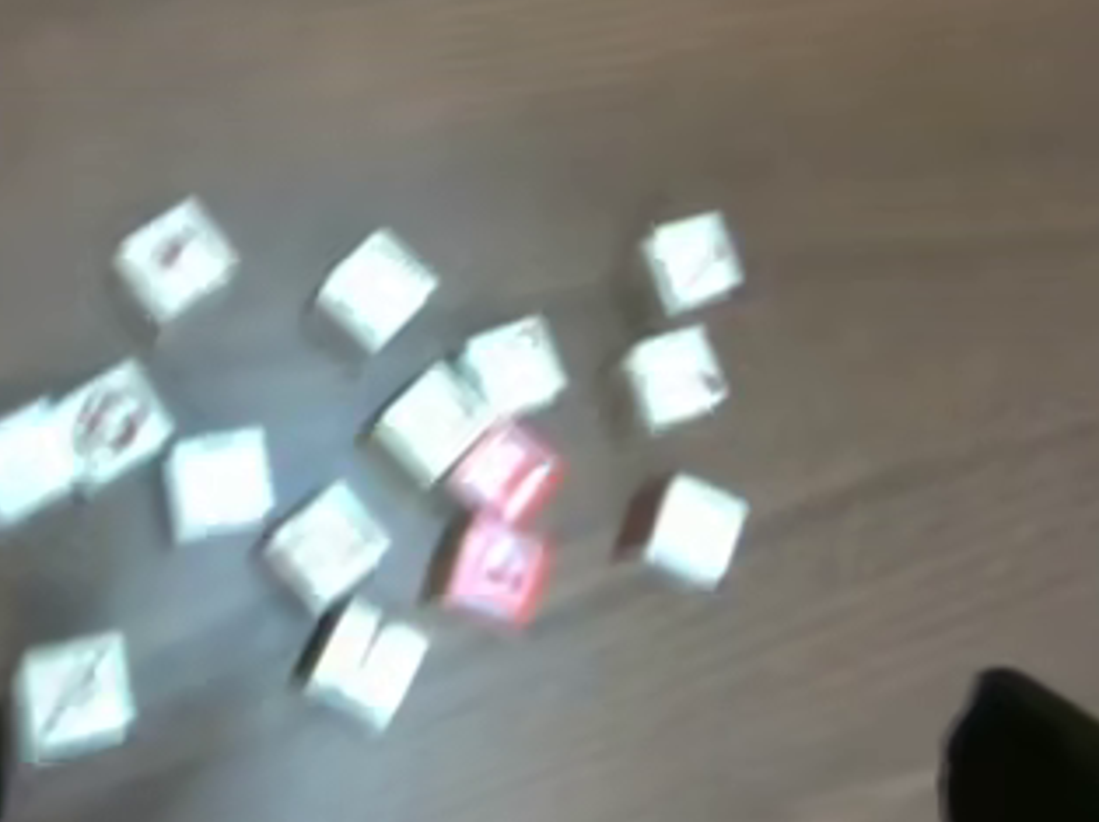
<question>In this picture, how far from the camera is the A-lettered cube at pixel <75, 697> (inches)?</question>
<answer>14.0 inches</answer>
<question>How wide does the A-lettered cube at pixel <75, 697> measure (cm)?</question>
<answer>3.5 centimeters</answer>
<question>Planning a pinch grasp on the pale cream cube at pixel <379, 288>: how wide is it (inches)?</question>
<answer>1.4 inches</answer>
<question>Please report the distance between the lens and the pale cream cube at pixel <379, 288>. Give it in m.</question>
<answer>0.413 meters</answer>
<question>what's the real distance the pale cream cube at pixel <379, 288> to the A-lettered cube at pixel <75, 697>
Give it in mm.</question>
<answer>170 millimeters</answer>
